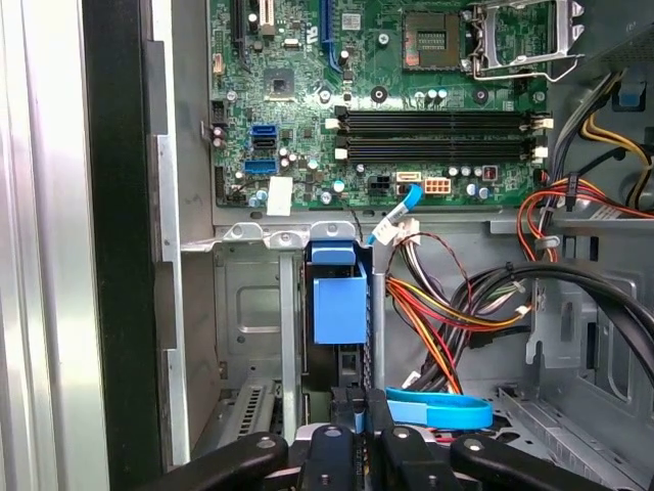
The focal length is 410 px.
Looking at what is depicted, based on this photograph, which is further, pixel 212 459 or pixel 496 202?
pixel 496 202

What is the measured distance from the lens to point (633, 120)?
0.31 metres

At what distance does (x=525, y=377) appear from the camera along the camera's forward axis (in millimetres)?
327

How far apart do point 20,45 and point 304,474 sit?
0.15 meters

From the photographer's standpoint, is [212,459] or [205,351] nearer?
[212,459]

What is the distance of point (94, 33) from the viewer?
0.13 meters

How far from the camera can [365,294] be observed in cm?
16.0

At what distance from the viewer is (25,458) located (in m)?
0.14

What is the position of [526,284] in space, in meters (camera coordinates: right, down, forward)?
(0.149, 0.025, 0.299)

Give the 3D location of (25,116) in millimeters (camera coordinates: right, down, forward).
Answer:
(-99, -44, 132)

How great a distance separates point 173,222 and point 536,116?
0.853 ft

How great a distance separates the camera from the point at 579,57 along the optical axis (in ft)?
0.88

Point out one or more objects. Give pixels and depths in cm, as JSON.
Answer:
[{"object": "open computer case", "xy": [124, 257], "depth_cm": 13.8}, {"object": "disk", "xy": [339, 297], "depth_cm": 15.8}, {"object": "green motherboard", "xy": [369, 102], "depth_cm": 29.1}]

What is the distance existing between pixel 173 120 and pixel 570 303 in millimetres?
260

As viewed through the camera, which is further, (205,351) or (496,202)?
(496,202)

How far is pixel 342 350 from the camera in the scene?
164mm

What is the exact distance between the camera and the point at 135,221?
5.40 inches

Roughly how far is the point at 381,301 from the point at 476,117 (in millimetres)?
189
